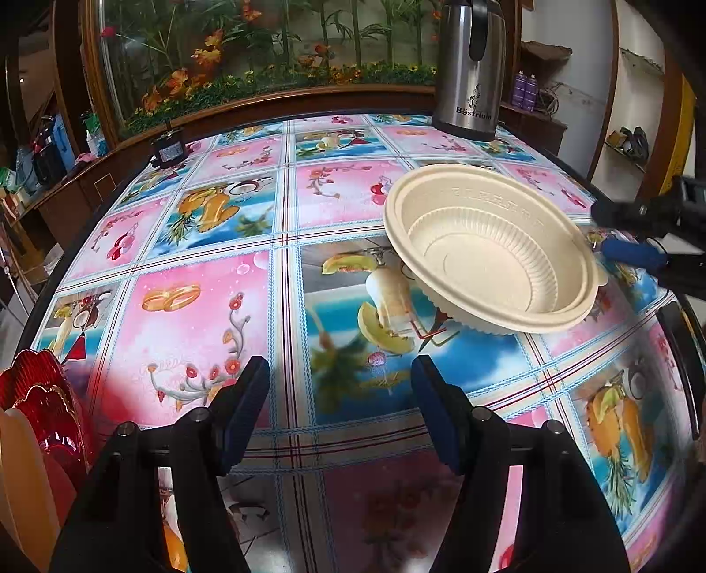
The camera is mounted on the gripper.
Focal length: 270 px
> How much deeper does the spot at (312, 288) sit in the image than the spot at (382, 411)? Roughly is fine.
5 cm.
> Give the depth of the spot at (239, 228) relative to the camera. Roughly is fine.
22 cm.
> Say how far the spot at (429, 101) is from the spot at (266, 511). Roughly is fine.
141 cm.
